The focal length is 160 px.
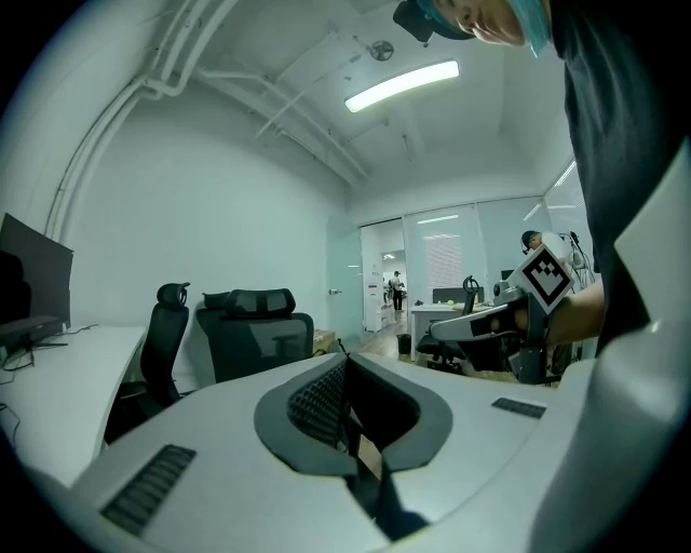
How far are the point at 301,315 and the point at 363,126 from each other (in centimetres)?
319.4

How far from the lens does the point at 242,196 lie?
1655 millimetres

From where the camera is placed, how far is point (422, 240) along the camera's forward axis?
9.143ft

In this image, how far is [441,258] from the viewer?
259.4 cm

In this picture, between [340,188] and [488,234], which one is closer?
[488,234]

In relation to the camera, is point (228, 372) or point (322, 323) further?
point (322, 323)

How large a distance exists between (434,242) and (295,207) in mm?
2415

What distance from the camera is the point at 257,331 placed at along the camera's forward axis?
2.463ft

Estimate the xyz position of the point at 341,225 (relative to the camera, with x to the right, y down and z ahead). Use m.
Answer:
(-0.081, -0.985, 3.222)

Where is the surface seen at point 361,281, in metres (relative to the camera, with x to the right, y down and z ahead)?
(0.333, 0.162, 3.506)

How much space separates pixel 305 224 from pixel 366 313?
249.4 cm

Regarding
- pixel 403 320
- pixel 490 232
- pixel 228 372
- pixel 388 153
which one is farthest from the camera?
pixel 403 320

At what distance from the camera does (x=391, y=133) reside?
2.399 m

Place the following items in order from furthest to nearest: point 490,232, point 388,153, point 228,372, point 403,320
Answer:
1. point 403,320
2. point 388,153
3. point 490,232
4. point 228,372

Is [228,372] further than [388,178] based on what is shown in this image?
No

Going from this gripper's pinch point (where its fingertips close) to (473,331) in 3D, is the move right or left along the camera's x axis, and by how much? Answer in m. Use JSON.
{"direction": "right", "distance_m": 0.142}

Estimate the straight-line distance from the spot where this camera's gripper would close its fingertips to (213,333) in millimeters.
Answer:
872

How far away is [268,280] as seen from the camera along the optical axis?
1.912 metres

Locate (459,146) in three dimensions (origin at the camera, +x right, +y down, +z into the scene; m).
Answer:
(2.279, -2.564, 2.382)

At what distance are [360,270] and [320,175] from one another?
2107 mm

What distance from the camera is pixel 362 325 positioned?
11.219 feet

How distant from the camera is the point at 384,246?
143.63 inches

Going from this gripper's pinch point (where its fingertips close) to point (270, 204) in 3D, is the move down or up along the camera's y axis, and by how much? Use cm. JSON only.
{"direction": "up", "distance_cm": 98.4}

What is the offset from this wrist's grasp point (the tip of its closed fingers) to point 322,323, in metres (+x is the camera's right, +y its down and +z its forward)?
(-0.391, 0.760, 2.484)

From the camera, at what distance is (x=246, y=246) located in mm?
1698

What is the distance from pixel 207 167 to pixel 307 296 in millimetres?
2081

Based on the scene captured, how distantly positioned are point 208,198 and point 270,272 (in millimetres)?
1105
